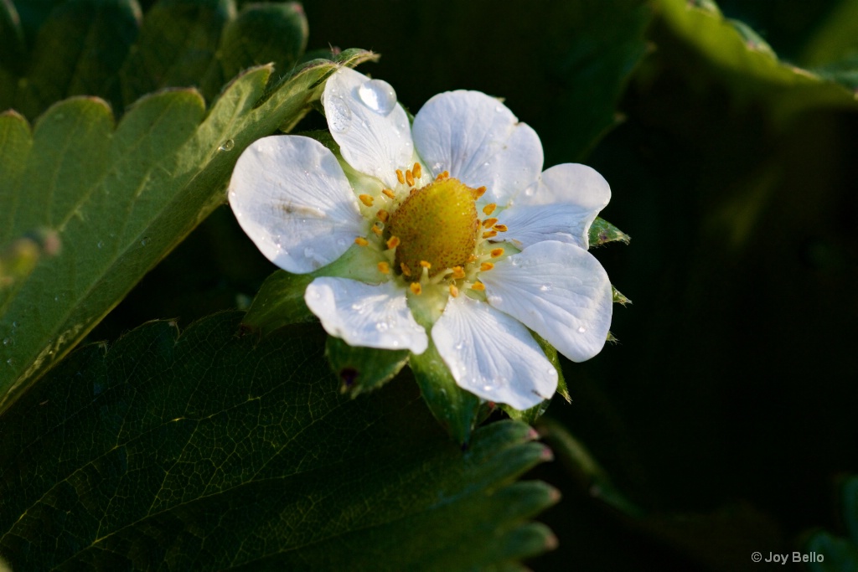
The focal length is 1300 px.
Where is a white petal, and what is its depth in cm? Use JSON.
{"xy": [294, 203], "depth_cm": 8.4}
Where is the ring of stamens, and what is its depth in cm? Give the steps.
Pixel: (423, 273)
Endpoints: (358, 198), (488, 271)
Size in pixels = √((488 − 358)² + (271 − 198)²) = 149 px
Real size ≈ 1.0 cm
Distance = focal length × real size / size in pixels = 1300 × 1.0 / 149 = 8.7 cm
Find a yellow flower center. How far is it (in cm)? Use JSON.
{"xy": [435, 228], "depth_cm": 8.7}
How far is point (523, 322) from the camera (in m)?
0.087
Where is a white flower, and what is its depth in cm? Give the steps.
Pixel: (435, 235)
Endpoints: (255, 142), (607, 325)
Size in pixels = √((607 − 255)² + (325 − 142)²) = 397 px
Real size ≈ 2.7 cm
Distance = focal length × real size / size in pixels = 1300 × 2.7 / 397 = 8.8 cm
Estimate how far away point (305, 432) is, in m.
0.084
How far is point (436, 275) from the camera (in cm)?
8.7
